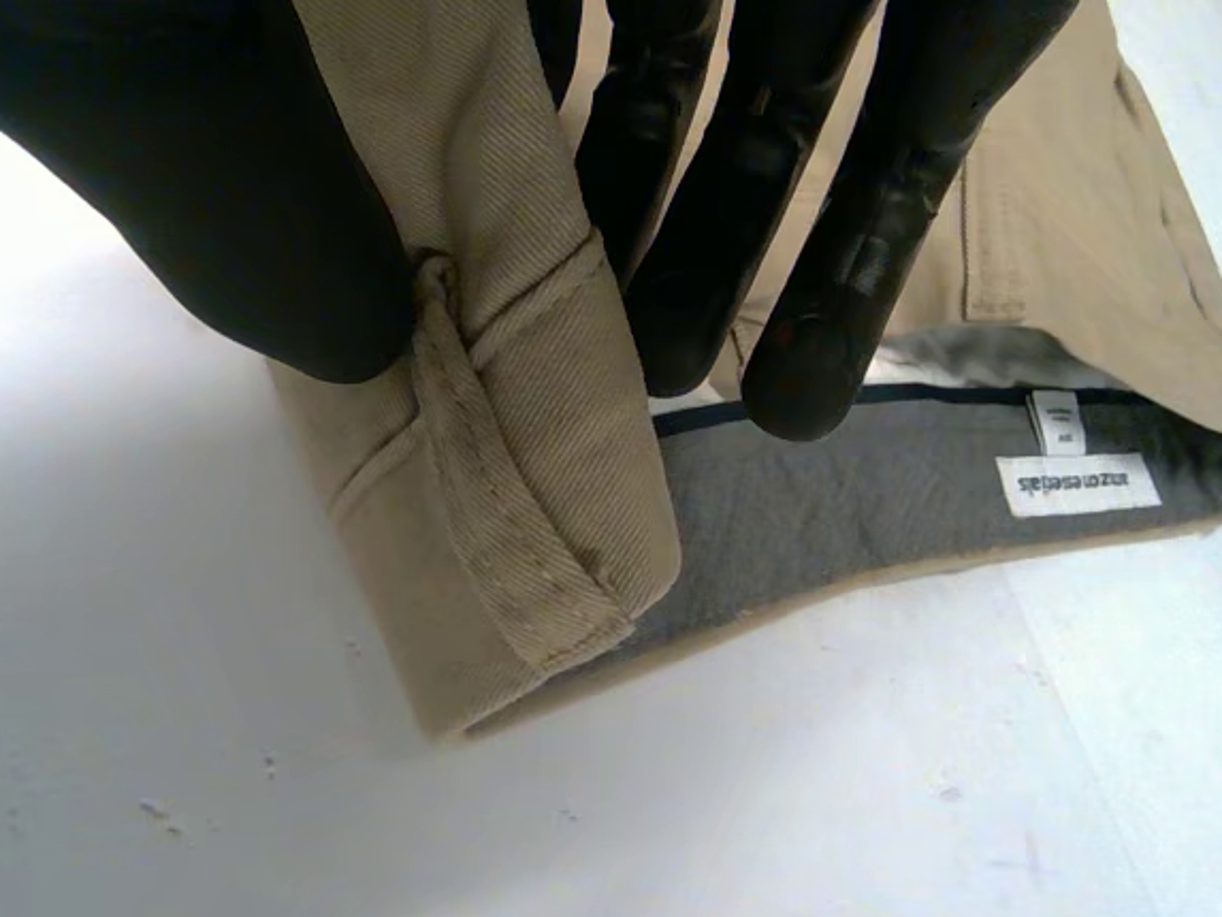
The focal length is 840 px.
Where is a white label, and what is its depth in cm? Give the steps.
Pixel: (1043, 487)
Edges: (1077, 460), (1081, 513)
Apparent size = √((1081 - 1077)² + (513 - 460)²) = 53 px
Actual size ≈ 1.5 cm
Distance from the camera = focal length · actual size / apparent size = 840 · 1.5 / 53 = 23.8 cm
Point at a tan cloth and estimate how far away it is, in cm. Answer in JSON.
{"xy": [493, 485], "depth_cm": 10.4}
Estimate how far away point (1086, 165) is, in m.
0.30
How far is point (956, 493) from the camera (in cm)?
21.0
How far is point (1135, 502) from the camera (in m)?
0.25
